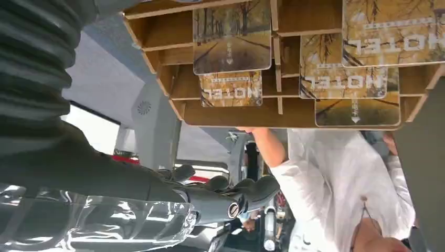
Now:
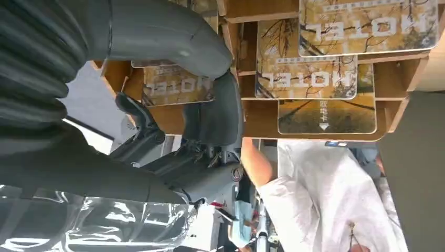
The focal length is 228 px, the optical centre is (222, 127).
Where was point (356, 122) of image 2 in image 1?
[382, 116]
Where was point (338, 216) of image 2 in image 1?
[350, 191]
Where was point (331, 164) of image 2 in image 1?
[342, 144]
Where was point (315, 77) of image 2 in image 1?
[351, 80]
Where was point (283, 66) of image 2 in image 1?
[323, 71]
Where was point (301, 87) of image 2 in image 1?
[339, 88]
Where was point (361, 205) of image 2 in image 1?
[370, 182]
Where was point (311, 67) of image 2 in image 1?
[348, 71]
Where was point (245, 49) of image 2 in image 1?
[288, 53]
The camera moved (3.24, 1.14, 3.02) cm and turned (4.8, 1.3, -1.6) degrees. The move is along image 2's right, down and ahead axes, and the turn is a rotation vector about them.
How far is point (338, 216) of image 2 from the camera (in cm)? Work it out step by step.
Same point in image 1: (350, 191)
Lens distortion: small
Without the rotation = (350, 191) rotated by (-4.8, -1.3, 1.6) degrees = (345, 215)
Shift in x = 345 - 338 = 7 px, too small to triangulate
Depth ≈ 74.7 cm
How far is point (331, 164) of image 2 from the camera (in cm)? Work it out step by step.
Same point in image 1: (342, 144)
Lens distortion: small
Without the rotation = (342, 144) rotated by (-4.8, -1.3, 1.6) degrees = (336, 166)
Shift in x = 336 - 331 = 5 px, too small to triangulate
Depth ≈ 79.4 cm
